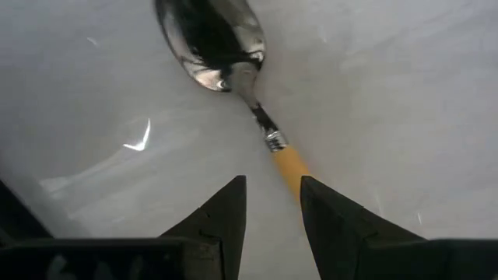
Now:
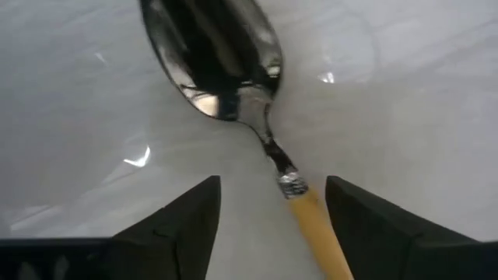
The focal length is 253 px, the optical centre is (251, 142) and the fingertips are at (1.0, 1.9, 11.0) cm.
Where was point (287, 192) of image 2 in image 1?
[272, 147]
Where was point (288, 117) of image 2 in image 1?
[271, 86]
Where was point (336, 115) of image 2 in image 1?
[310, 83]
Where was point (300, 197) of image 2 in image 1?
[283, 150]
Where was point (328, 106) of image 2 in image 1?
[304, 75]
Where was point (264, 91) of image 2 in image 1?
[252, 65]
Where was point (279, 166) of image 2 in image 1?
[264, 127]
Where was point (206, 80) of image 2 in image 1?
[203, 57]
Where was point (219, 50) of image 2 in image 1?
[216, 32]
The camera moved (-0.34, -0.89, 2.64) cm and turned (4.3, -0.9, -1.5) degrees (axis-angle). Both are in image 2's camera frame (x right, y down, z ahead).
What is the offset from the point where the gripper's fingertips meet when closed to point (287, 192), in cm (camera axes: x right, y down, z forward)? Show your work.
In image 1: (272, 147)
Lens distortion: small
With the camera's turn undone = (272, 147) rotated by (-4.3, 0.9, 1.5) degrees = (276, 167)
Disparity in y = 167 - 192 = -25 px
Pixels from centre = 167 - 142 = 25 px
Depth = (focal length · move down - pixels from centre · move ahead) / disparity = (253 · (-0.89) - 25 · 2.64) / (-25) = (-225.17 - 66) / (-25) = -291.17 / (-25) = 11.6 cm
Right of the camera = (x - centre x) · depth / focal length = (287 - 251) · 11.6 / 253 = 1.7 cm
Down from the camera = (y - centre y) · depth / focal length = (192 - 142) · 11.6 / 253 = 2.3 cm
Offset = (right, down, depth) - fingertips = (1.7, 2.3, 11.6) - (1.0, 1.9, 11.0) = (0.7, 0.4, 0.6) cm
Between the fingers? yes
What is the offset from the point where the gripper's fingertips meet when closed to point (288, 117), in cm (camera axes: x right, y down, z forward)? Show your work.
In image 1: (271, 86)
Lens distortion: small
With the camera's turn undone = (271, 86) rotated by (-4.3, 0.9, 1.5) degrees = (276, 106)
Disparity in x = 276 - 288 = -12 px
Pixels from centre = 276 - 251 = 25 px
Depth = (focal length · move right - pixels from centre · move ahead) / disparity = (253 · (-0.34) - 25 · 2.64) / (-12) = (-86.02 - 66) / (-12) = -152.02 / (-12) = 12.7 cm
Right of the camera = (x - centre x) · depth / focal length = (288 - 251) · 12.7 / 253 = 1.9 cm
Down from the camera = (y - centre y) · depth / focal length = (117 - 142) · 12.7 / 253 = -1.3 cm
Offset = (right, down, depth) - fingertips = (1.9, -1.3, 12.7) - (1.0, 1.9, 11.0) = (0.9, -3.2, 1.7) cm
Between the fingers? no
